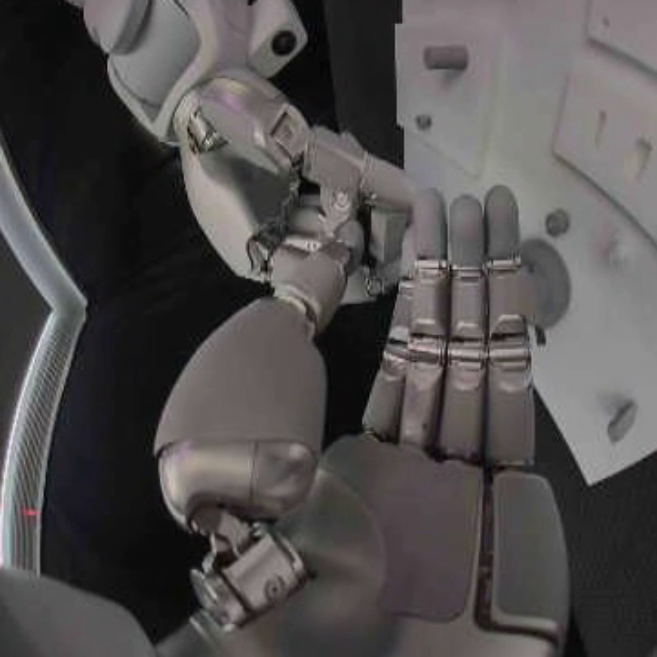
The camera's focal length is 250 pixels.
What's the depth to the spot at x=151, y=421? 770 millimeters
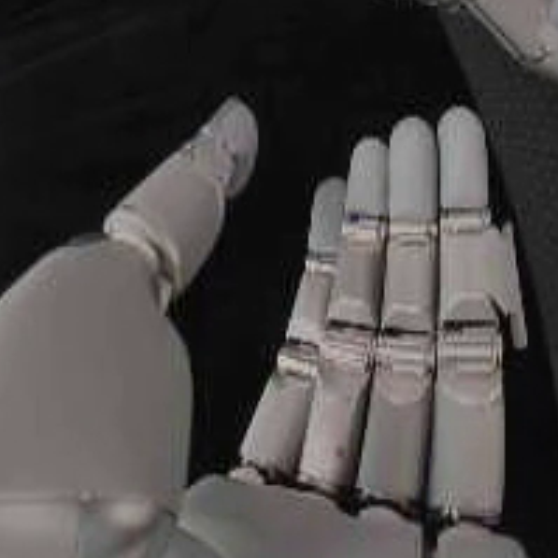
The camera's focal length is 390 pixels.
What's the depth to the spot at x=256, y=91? 841 millimeters
